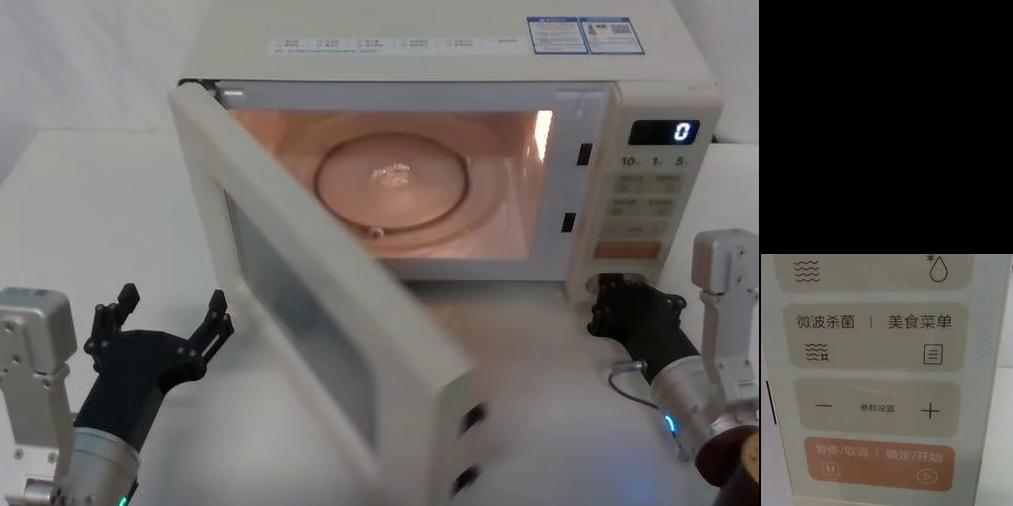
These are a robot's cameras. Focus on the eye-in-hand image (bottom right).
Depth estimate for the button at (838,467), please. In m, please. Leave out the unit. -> 0.141
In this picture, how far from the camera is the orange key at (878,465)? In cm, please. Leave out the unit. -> 13.6
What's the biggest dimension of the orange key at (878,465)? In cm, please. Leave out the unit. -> 5.9
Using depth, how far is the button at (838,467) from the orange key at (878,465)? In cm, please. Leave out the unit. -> 1.7
